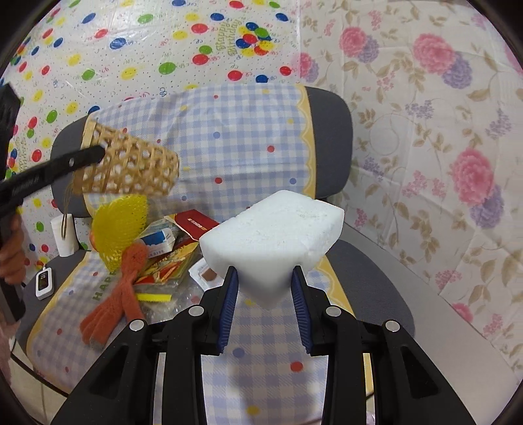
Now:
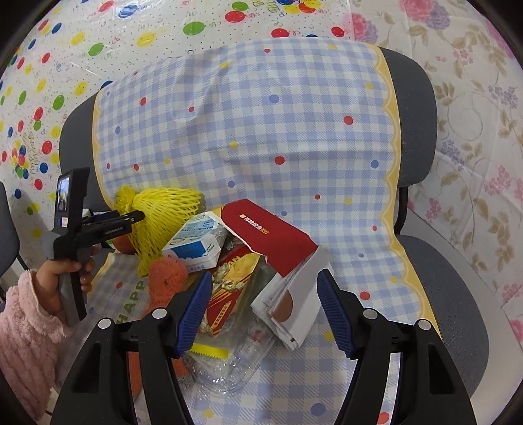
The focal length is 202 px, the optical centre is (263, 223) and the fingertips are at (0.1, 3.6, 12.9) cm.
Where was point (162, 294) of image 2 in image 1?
[131, 269]
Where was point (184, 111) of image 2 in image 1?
[154, 142]
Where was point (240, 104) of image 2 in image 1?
[193, 139]
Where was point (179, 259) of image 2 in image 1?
[145, 244]
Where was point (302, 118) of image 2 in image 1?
[236, 149]
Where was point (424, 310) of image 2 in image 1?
[334, 287]
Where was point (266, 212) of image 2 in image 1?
[208, 218]
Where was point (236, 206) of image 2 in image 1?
[186, 214]
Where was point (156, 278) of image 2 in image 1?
[127, 257]
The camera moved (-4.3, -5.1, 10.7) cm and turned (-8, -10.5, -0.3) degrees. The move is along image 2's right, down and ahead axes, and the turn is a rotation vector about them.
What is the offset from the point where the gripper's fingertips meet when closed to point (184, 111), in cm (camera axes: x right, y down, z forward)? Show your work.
In image 1: (154, 142)
Lens distortion: too large to triangulate
Estimated depth ≈ 25.4 cm
Right of the camera ≈ -11.9 cm
Down from the camera ≈ -16.9 cm
From the fingertips = (right, down, depth) - fingertips = (-11.9, -16.9, 25.4) - (0.1, 3.6, 12.9) = (-12.0, -20.5, 12.5) cm
Is that point where the fingertips would close? no
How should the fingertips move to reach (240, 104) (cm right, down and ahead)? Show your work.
In image 1: (193, 139)
Lens distortion: too large to triangulate
Estimated depth ≈ 26.3 cm
Right of the camera ≈ -3.4 cm
Down from the camera ≈ -17.7 cm
From the fingertips = (right, down, depth) - fingertips = (-3.4, -17.7, 26.3) - (0.1, 3.6, 12.9) = (-3.5, -21.3, 13.4) cm
Is that point where the fingertips would close? no
